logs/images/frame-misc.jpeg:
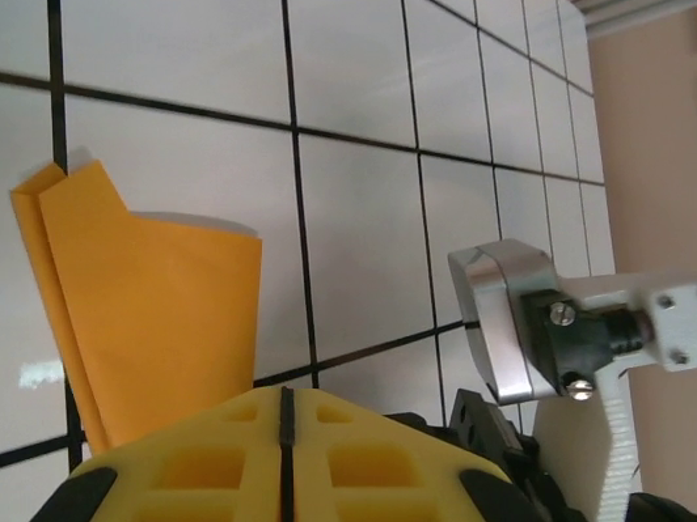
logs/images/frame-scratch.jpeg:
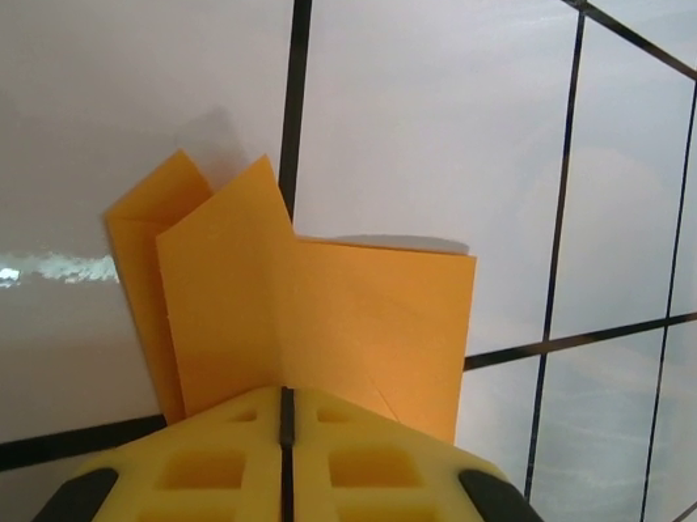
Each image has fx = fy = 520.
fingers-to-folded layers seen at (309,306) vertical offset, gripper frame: 1.7 cm up.
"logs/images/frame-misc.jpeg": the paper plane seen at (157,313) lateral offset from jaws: 4.1 cm to the left.
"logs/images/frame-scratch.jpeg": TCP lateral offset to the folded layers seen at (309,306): 0.4 cm to the right.
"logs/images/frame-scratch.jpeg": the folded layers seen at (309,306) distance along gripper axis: 0.9 cm.
